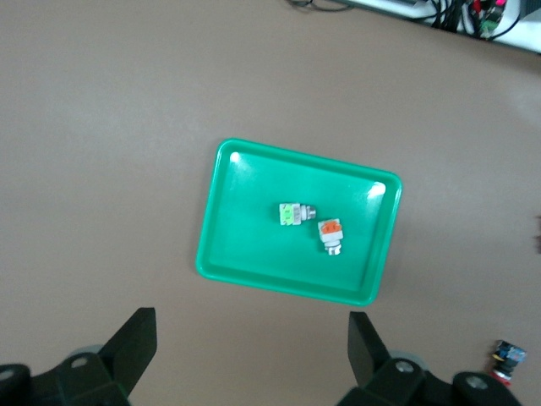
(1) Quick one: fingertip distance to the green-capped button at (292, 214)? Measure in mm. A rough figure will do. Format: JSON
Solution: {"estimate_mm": 418}
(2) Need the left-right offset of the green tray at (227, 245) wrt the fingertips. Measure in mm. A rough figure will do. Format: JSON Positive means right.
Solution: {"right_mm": -74}
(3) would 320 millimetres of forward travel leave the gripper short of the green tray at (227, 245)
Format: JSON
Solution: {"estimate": true}
